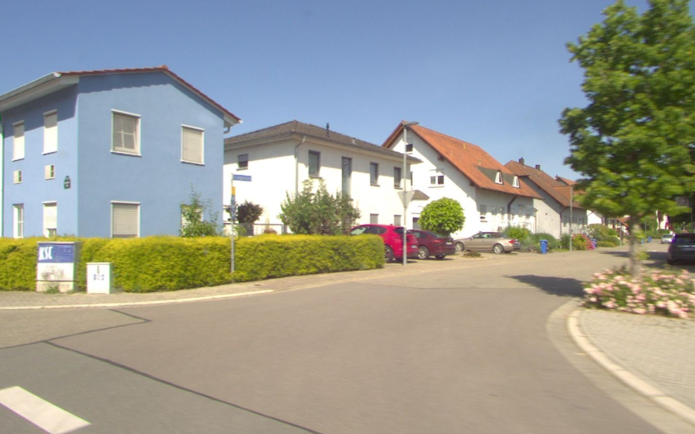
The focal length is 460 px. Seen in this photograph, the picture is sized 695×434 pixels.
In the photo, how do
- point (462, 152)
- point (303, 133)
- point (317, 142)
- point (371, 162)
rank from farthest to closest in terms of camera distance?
point (462, 152)
point (371, 162)
point (303, 133)
point (317, 142)

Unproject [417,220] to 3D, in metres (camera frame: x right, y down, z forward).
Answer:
(4.68, 0.24, 30.61)

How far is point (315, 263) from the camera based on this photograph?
550 inches

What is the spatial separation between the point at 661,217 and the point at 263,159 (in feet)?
59.1

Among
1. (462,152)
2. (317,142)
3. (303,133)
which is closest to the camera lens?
(317,142)

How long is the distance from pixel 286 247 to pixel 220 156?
6621mm

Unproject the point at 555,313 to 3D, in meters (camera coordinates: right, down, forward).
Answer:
(3.94, 1.75, 8.69)

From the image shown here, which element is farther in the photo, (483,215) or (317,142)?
(483,215)

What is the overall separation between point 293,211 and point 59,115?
8.06 m

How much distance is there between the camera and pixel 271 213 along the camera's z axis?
74.8 feet

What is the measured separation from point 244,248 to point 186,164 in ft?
20.4

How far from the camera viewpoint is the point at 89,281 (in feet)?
33.2

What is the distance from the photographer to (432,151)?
37323 millimetres

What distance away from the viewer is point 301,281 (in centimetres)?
1286

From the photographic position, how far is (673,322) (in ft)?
24.5

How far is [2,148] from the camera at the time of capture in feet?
56.0

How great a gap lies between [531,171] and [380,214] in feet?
142

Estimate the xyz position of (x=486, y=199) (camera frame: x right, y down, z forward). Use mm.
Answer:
(11198, -1320, 37038)

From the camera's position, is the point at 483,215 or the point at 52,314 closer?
the point at 52,314

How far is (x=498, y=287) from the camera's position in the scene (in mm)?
12143

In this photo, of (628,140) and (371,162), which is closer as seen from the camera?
(628,140)

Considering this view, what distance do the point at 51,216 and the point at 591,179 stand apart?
15.5 m

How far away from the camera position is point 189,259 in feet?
35.1
